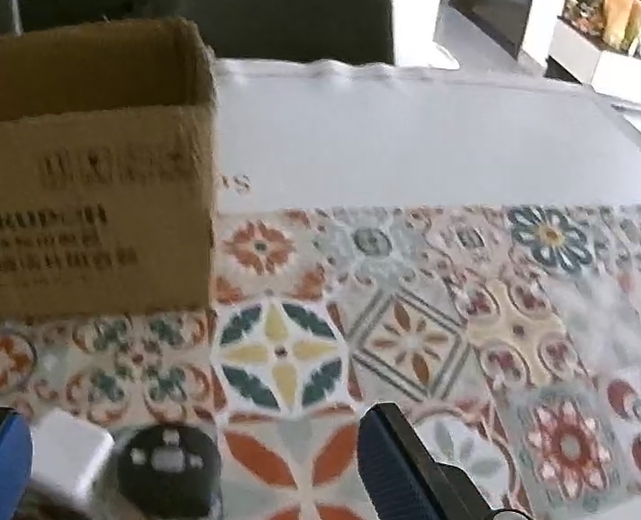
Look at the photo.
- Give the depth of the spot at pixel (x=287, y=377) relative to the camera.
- That's 13.3 in.
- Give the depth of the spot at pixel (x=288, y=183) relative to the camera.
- That's 19.0 in.
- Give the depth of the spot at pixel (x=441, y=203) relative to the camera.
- That's 19.4 in.
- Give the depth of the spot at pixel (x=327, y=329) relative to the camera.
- That's 14.6 in.
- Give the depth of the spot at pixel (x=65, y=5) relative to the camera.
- That's 89.1 in.
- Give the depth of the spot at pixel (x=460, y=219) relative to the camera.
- That's 19.0 in.
